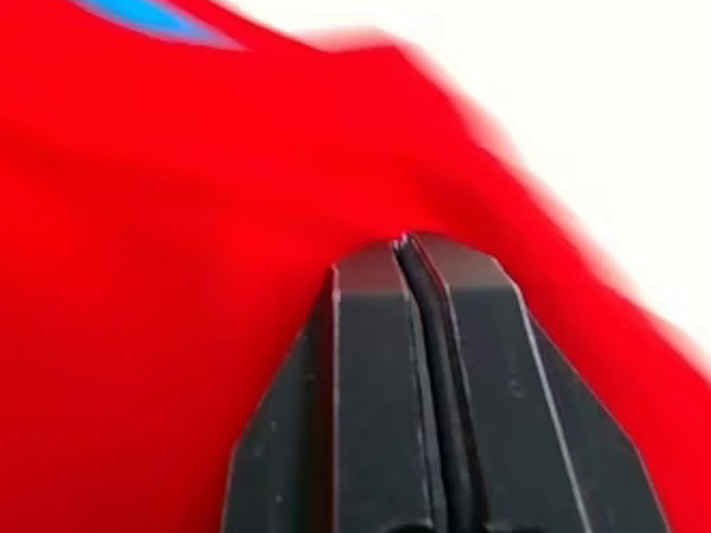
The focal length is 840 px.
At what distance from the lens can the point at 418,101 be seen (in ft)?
0.39

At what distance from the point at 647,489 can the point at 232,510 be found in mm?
30

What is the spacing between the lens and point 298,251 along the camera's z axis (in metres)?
0.10

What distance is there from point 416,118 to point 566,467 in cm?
6.6

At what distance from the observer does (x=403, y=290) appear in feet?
0.24

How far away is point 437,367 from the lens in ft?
0.22

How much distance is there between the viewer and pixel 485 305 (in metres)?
0.07

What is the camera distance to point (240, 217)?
0.335 feet

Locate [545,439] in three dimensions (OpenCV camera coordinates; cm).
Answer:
(1.4, 1.2, 6.1)

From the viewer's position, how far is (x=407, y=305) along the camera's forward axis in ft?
0.23

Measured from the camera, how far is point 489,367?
0.213 ft

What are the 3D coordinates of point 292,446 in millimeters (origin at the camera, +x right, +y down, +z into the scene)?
(-5, 13, 63)

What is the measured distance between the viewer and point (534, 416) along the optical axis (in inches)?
2.46

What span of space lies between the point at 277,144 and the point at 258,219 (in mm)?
13

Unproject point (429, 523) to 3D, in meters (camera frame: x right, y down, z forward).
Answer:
(0.005, 0.017, 0.055)

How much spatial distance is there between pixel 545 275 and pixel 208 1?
0.249 feet
